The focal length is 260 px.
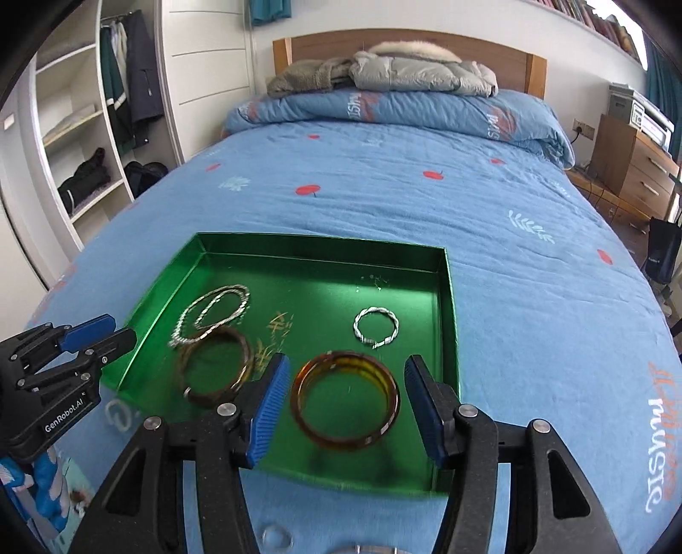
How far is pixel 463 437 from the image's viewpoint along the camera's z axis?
66 millimetres

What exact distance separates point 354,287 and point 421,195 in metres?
0.246

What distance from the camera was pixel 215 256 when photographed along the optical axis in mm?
305

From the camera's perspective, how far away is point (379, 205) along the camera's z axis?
37.9cm

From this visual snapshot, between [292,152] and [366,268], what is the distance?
501 mm

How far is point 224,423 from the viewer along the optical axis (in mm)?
67

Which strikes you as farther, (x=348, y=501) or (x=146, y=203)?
(x=146, y=203)

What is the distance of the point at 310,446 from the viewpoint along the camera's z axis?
0.515 feet

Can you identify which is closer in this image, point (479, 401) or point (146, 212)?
point (479, 401)

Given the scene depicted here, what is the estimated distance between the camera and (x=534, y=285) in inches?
10.19

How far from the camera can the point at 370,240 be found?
26.0 centimetres

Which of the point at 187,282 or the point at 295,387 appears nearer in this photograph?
the point at 295,387

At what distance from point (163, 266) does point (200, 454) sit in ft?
1.119

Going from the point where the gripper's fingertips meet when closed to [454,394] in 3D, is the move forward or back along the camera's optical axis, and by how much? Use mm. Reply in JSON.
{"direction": "back", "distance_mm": 45}

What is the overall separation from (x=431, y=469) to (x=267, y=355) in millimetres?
155

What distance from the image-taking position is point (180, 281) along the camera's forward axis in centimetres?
26.9

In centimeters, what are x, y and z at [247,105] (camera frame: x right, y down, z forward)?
(-45.9, -85.6, 92.4)

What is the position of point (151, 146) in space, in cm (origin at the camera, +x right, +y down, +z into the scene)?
(-108.2, -79.9, 98.3)

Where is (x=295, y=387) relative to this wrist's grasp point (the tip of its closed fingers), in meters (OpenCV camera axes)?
(-0.038, 0.032, 0.046)

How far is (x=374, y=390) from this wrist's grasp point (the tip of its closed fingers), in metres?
0.067

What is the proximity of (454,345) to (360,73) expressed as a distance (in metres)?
1.042

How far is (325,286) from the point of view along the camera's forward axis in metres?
0.260

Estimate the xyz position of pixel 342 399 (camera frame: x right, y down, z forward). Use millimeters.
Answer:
(-3, 79, 179)

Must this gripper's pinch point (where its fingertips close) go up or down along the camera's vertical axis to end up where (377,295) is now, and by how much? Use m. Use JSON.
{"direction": "up", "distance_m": 0.032}

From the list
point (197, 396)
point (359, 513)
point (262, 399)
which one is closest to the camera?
point (262, 399)

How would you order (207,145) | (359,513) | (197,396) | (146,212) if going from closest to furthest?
(359,513) < (197,396) < (146,212) < (207,145)

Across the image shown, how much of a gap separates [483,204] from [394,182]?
0.541 feet
